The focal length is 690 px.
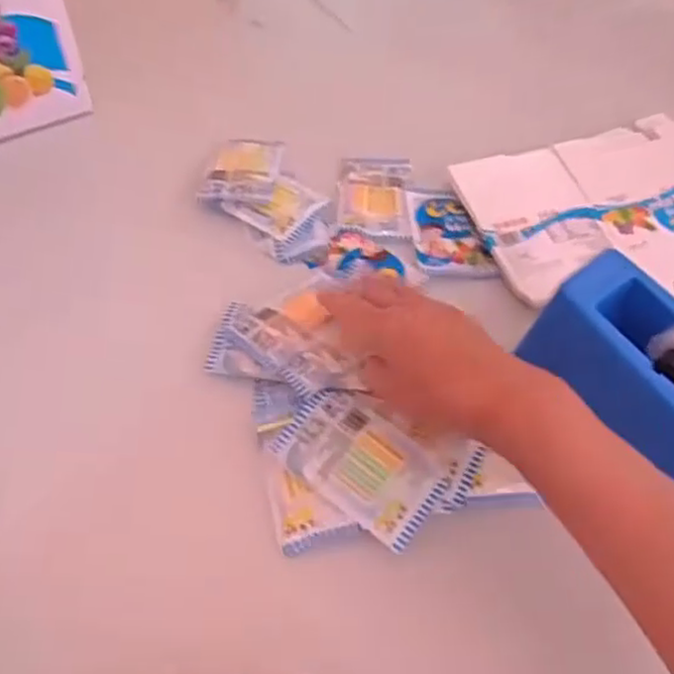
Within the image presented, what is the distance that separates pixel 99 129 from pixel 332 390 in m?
0.366

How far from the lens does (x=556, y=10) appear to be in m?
0.807

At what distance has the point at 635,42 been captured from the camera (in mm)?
767

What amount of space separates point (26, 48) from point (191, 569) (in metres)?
0.471

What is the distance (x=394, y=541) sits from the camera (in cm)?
40.5

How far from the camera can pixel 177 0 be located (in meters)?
0.629

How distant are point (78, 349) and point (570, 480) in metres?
0.446

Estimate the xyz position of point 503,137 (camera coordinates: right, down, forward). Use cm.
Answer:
(20.6, -24.8, 85.7)

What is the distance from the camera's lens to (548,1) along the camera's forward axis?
2.653ft

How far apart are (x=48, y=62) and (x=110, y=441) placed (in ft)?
1.114

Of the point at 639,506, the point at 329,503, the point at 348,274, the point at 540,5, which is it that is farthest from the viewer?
the point at 540,5

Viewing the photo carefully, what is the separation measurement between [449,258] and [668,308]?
7.24 inches

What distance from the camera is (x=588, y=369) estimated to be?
0.430m

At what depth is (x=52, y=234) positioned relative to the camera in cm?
63.2

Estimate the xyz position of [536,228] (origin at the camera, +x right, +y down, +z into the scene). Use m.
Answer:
(0.166, -0.090, 0.572)

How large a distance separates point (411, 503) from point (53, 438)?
13.44 inches

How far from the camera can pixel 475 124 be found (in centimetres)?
87.1

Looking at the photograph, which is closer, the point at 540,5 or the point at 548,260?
the point at 548,260

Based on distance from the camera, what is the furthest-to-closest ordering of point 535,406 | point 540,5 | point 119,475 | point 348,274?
point 540,5, point 119,475, point 348,274, point 535,406

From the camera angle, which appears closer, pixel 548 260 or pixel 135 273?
pixel 548 260

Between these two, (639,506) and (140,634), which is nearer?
(639,506)

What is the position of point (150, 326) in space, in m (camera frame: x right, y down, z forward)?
(-0.173, -0.010, 0.637)

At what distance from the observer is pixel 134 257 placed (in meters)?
0.643
